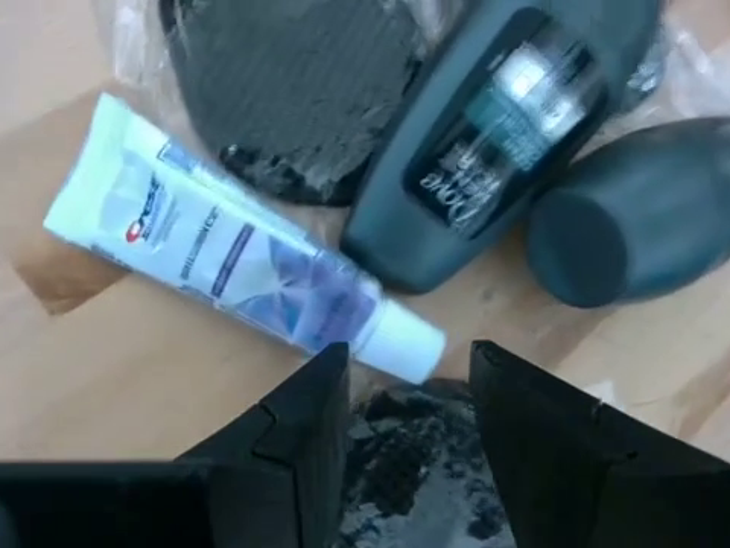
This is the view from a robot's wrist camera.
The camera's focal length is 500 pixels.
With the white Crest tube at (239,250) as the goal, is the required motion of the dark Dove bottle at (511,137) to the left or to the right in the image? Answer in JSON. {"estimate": "left"}
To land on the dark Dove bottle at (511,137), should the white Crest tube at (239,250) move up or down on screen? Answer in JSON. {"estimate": "up"}
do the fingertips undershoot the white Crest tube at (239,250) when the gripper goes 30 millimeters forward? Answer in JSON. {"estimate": false}
